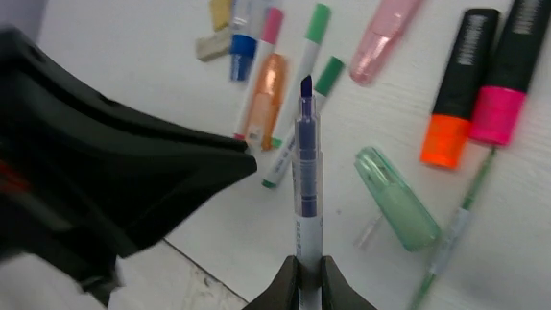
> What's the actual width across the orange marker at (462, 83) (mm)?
Approximately 24 millimeters
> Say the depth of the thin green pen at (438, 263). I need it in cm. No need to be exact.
Approximately 26 centimeters
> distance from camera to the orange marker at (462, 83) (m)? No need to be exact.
Approximately 0.24 meters
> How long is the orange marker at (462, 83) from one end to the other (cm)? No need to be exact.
Approximately 10 centimeters
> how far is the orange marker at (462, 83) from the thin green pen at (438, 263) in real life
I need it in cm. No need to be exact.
Approximately 12 centimeters
